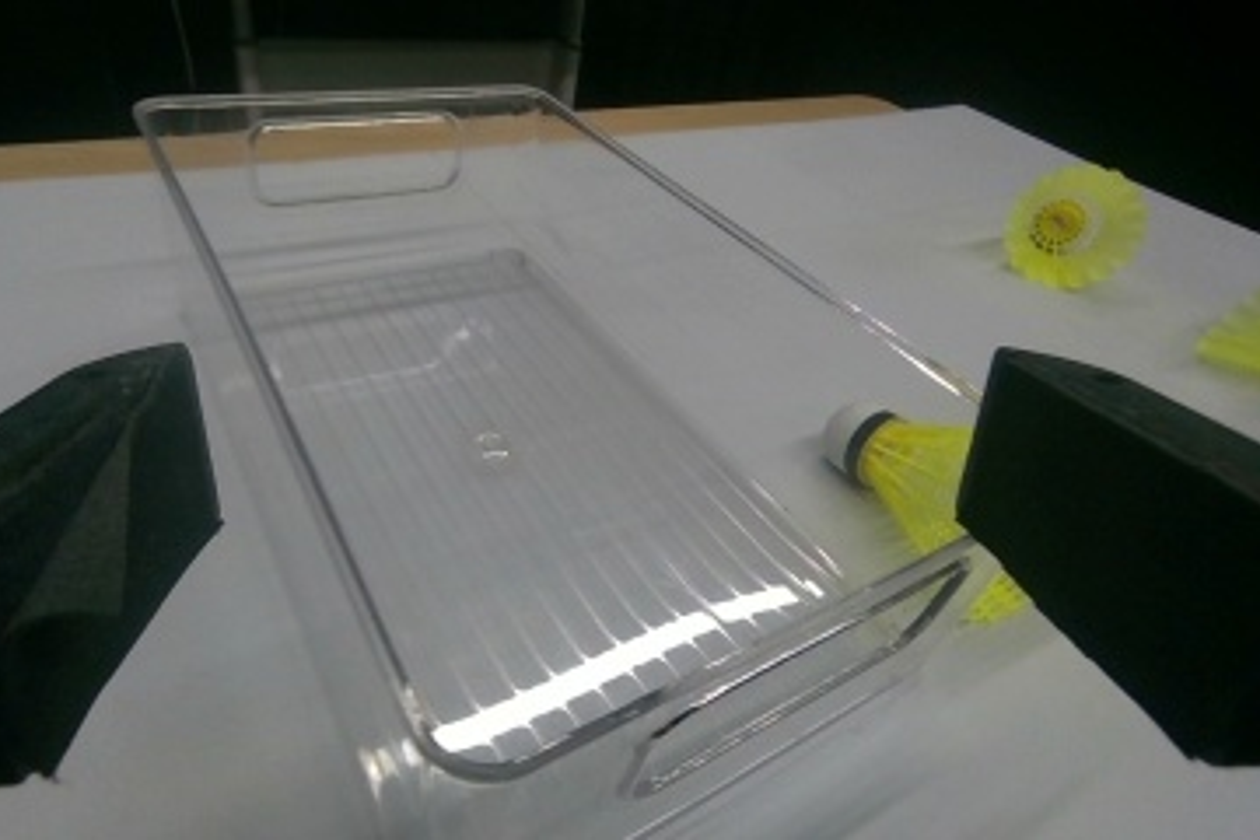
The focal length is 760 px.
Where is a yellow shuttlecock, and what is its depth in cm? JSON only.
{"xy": [1076, 222], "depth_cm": 41.4}
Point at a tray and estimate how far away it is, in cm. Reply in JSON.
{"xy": [498, 334], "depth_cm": 31.3}
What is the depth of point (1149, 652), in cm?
7.0
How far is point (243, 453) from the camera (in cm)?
24.1
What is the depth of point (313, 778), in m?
0.168
